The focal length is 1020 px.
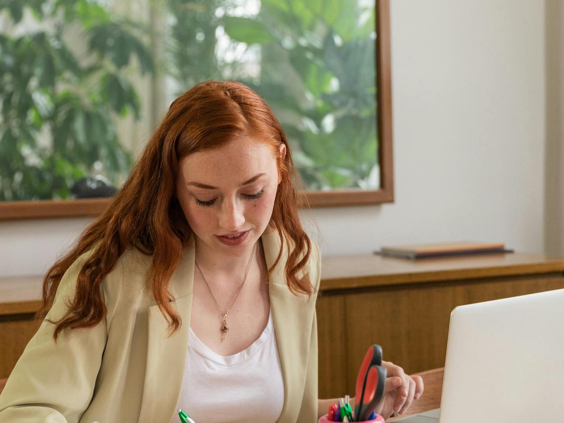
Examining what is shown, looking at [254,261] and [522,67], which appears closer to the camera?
[254,261]

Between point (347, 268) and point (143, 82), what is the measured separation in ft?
2.72

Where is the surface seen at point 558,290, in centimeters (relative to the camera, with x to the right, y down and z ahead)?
(42, 12, 152)

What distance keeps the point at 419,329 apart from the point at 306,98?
88 centimetres

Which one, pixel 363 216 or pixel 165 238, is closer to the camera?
pixel 165 238

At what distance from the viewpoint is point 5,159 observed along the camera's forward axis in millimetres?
2921

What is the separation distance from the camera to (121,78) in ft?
9.94

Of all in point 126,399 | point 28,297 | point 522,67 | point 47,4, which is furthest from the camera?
point 522,67

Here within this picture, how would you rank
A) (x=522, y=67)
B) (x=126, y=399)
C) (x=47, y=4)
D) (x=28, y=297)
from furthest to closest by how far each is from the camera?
(x=522, y=67) → (x=47, y=4) → (x=28, y=297) → (x=126, y=399)

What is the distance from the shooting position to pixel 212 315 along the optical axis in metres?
1.82

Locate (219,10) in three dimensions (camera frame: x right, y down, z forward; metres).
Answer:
(-0.19, -0.62, 3.14)

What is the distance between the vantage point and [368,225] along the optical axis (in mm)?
3342

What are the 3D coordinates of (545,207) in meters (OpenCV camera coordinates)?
(0.94, -0.01, 3.59)

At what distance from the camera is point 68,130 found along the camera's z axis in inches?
117

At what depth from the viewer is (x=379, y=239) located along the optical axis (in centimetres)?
336

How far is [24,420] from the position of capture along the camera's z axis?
1488mm

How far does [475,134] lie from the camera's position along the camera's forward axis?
3492 mm

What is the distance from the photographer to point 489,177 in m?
3.51

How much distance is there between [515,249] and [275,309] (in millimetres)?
1899

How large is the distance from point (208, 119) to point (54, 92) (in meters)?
1.38

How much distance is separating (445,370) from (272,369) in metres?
0.48

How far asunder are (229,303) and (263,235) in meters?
0.15

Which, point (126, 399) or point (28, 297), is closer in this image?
point (126, 399)
